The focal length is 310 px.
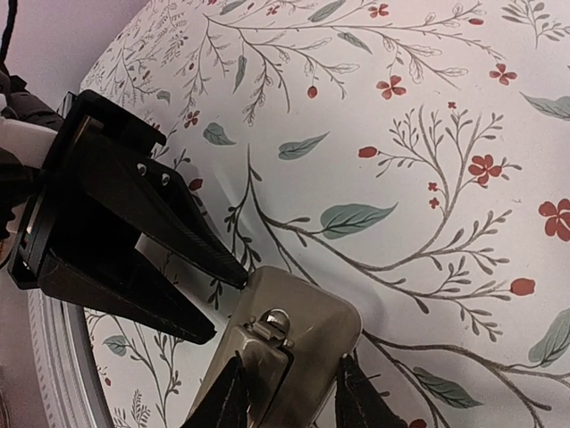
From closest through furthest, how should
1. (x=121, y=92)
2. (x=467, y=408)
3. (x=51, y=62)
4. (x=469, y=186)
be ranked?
(x=467, y=408)
(x=469, y=186)
(x=121, y=92)
(x=51, y=62)

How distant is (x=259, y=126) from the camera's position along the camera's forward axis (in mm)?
162

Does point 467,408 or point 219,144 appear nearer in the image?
point 467,408

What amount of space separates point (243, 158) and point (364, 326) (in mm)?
104

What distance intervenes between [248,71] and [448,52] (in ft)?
0.398

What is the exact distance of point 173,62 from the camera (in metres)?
0.242

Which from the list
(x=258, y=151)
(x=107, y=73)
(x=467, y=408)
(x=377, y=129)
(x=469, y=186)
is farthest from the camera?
(x=107, y=73)

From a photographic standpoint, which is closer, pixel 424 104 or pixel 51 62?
pixel 424 104

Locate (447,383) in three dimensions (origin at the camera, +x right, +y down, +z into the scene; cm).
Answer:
(5.7, 6.0, 8.5)

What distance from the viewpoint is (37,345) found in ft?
0.810

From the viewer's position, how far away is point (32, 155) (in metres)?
0.098

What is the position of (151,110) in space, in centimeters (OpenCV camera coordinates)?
(-11.4, -8.8, 23.3)

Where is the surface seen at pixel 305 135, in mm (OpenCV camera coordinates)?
(10, -38, 145)

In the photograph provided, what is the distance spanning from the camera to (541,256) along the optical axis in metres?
0.080

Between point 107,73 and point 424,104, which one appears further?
point 107,73

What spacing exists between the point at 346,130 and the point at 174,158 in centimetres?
11.7

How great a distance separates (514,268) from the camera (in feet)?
0.279

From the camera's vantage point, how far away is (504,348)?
0.079 meters

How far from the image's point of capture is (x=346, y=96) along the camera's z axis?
0.458 feet

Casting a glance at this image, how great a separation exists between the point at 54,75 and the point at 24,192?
0.519m

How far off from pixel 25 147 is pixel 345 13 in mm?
186

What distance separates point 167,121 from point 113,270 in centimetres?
13.2

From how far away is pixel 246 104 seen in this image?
0.173m
